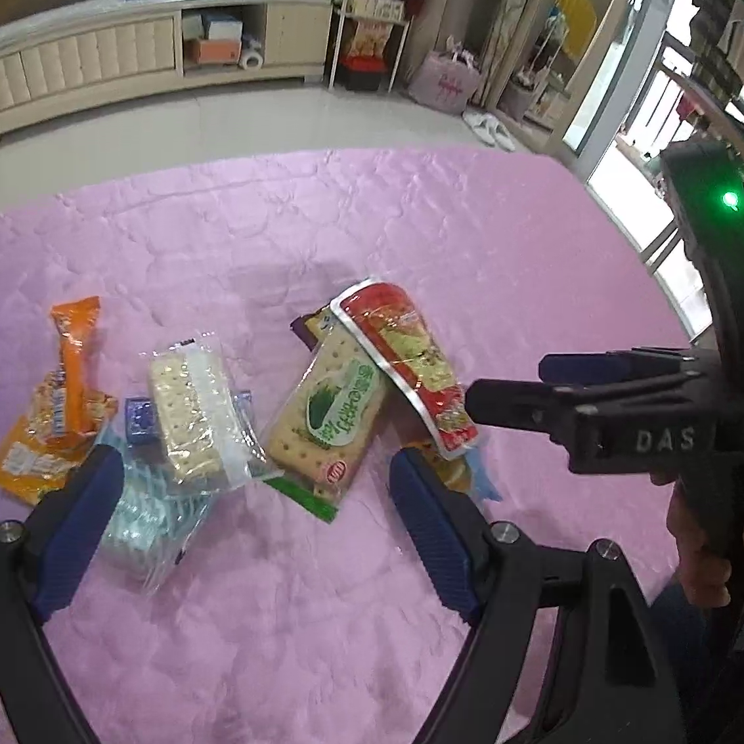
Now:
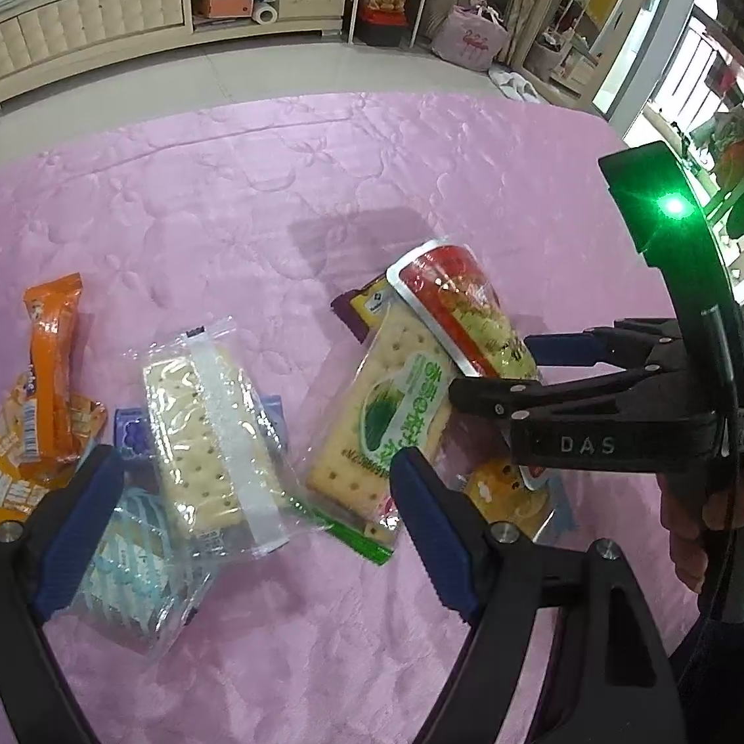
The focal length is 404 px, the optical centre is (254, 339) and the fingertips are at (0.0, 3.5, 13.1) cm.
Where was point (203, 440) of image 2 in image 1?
[193, 416]
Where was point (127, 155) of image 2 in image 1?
[132, 202]
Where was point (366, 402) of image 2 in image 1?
[310, 394]
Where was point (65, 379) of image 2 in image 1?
[86, 376]
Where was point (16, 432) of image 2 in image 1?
[43, 417]
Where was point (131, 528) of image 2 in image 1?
[139, 481]
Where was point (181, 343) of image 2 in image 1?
[176, 350]
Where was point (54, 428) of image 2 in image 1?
[79, 410]
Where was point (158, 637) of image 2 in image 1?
[152, 574]
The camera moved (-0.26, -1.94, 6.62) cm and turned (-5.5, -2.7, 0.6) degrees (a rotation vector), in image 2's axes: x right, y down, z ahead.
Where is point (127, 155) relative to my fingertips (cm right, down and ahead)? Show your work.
Match in image 1: (132, 202)
Lens distortion: too large to triangulate
Estimated depth ~ 27.4 cm
Right of the camera ~ -9.7 cm
Down from the camera ~ -14.0 cm
From the fingertips = (right, down, depth) - fingertips = (-9.7, -14.0, 27.4) - (0.0, 3.5, 13.1) = (-9.7, -17.5, 14.3) cm
Between the fingers? no
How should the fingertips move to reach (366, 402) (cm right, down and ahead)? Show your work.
Match in image 1: (310, 394)
Lens distortion: small
Corrected for the turn = (310, 394) rotated by (5.5, 2.7, -0.6) degrees = (329, 354)
Shift in y = 354 - 402 = -48 px
Pixels from centre = 354 - 339 = 15 px
Depth = (focal length * move down - pixels from centre * move ahead) / shift = (404 * (-1.94) - 15 * 6.62) / (-48) = (-783.76 - 99.3) / (-48) = -883.06 / (-48) = 18.4 cm
Right of the camera ~ 5.3 cm
Down from the camera ~ 3.0 cm
From the fingertips = (right, down, depth) - fingertips = (5.3, 3.0, 18.4) - (0.0, 3.5, 13.1) = (5.3, -0.5, 5.3) cm
Between the fingers? no
